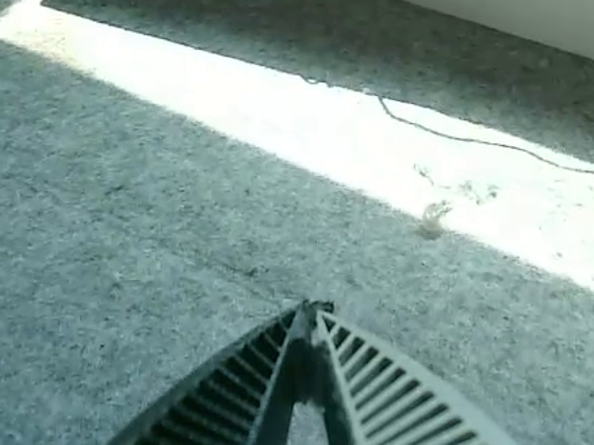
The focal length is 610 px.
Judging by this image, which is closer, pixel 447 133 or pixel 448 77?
pixel 447 133

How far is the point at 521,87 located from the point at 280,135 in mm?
175

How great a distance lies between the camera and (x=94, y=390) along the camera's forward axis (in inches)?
9.83

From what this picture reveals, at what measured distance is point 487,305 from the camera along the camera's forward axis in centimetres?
28.4

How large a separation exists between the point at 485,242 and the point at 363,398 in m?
0.227

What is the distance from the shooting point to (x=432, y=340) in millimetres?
270

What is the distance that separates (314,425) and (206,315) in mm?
70

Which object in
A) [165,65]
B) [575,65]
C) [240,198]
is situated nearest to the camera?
[240,198]

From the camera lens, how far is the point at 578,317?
0.922 ft

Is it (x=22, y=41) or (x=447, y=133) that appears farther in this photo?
(x=22, y=41)

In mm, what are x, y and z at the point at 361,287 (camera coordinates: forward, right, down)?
(288, 31, 31)

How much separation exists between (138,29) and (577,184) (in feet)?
1.001

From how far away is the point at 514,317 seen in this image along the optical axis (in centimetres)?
28.0

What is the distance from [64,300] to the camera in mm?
278

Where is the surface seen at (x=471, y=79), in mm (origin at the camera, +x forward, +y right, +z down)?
(412, 120, -99)

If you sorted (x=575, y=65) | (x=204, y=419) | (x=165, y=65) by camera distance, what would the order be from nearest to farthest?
1. (x=204, y=419)
2. (x=165, y=65)
3. (x=575, y=65)

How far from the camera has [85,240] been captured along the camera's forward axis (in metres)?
0.302

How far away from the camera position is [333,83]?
1.309 feet

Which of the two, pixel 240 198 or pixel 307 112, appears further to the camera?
pixel 307 112

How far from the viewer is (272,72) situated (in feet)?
1.324

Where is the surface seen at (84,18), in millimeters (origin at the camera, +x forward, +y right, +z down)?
(435, -146, -141)

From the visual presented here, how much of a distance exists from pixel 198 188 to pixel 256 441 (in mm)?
244

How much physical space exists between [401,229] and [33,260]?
17.7 cm
